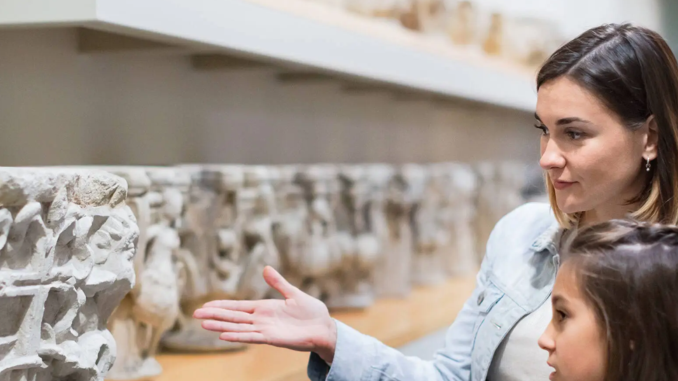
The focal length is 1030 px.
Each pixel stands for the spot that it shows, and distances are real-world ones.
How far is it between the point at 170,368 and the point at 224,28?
83cm

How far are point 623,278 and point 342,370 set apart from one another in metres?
0.55

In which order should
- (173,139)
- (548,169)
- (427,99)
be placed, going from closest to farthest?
(548,169) < (173,139) < (427,99)

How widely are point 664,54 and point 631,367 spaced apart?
0.55 meters

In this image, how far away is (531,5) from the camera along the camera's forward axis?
23.9 feet

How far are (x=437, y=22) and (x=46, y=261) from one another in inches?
119

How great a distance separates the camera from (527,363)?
1.63m

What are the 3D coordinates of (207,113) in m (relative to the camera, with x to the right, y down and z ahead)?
(-0.42, -0.24, 3.27)

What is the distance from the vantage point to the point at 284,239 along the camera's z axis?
3094 mm

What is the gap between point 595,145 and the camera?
154cm

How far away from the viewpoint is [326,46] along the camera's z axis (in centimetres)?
295

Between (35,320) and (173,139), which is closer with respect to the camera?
(35,320)

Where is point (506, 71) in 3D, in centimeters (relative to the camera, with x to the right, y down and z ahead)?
(75, -53, 469)

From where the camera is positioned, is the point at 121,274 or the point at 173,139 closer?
the point at 121,274

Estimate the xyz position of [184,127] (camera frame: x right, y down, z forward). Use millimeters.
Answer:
(-476, -195, 3153)

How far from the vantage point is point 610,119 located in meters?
1.54

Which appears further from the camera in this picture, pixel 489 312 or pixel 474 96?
pixel 474 96

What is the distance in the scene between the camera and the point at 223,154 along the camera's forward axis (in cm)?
338

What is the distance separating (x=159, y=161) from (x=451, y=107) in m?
2.75

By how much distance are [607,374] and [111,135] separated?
6.10ft

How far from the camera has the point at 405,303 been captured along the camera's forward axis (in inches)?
147

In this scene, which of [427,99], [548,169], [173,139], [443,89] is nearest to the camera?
[548,169]

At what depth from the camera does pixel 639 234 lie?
128 centimetres
